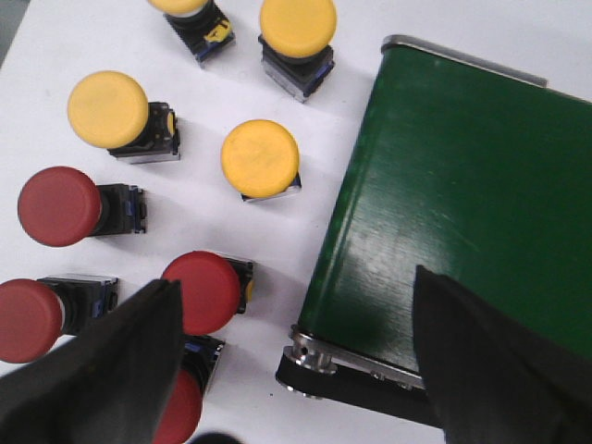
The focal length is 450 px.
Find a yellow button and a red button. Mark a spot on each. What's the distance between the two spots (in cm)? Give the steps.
Yellow button: pixel (260, 150), depth ≈ 21.7 cm
Red button: pixel (58, 199), depth ≈ 21.5 cm
Offset in the image plane ≈ 9.7 cm
Depth offset = 21.7 - 21.5 = 0.2 cm
Straight-line distance = √(offset in the image plane² + depth offset²) = √(9.7² + 0.2²) = 9.7 cm
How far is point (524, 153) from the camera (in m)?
0.223
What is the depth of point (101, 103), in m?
0.219
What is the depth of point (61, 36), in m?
0.300
